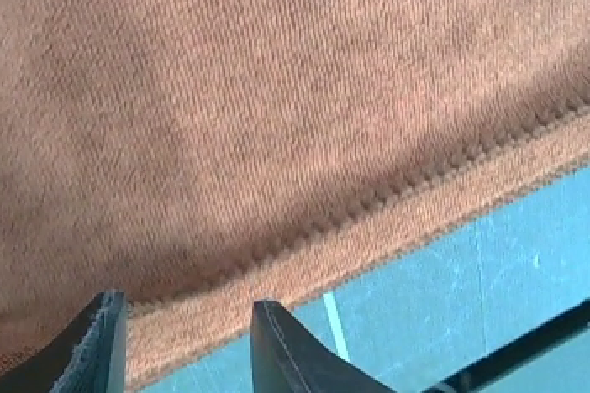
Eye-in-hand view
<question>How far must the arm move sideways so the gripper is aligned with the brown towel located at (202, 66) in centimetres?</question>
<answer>0.4 centimetres to the right</answer>
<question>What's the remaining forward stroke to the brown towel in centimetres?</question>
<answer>3.9 centimetres</answer>
